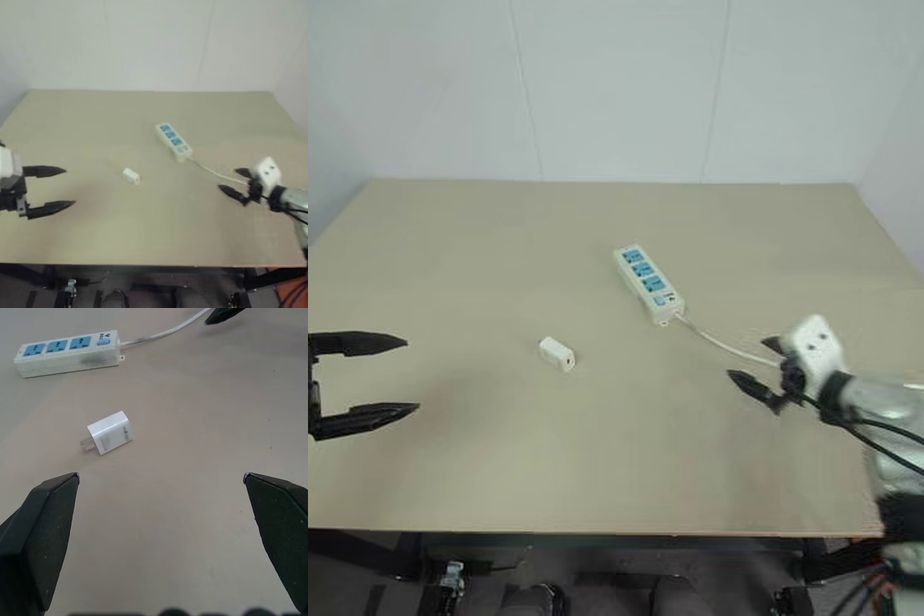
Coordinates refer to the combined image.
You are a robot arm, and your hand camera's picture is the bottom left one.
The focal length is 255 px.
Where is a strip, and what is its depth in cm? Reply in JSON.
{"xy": [67, 353], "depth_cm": 38.2}
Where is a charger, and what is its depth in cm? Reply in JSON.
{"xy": [110, 433], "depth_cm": 27.6}
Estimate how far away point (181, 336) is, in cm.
41.0
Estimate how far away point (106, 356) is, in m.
0.384
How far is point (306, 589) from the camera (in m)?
0.065
